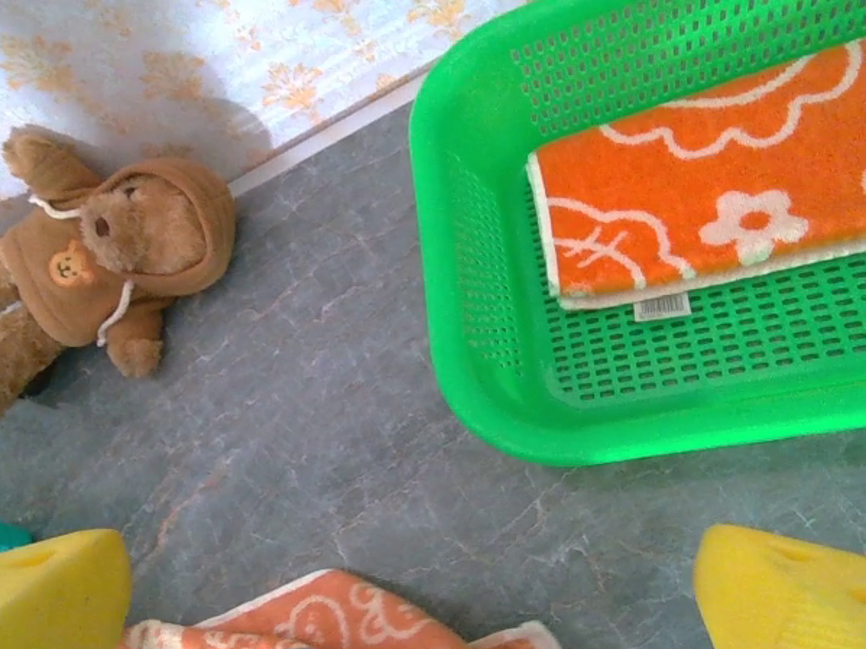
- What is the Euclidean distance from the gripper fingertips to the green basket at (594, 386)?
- 271 mm, roughly.
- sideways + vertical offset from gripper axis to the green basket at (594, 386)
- You'd move 111 mm to the right and 100 mm down.
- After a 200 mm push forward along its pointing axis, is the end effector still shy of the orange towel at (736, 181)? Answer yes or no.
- Yes
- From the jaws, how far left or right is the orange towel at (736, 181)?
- 189 mm to the right, approximately.
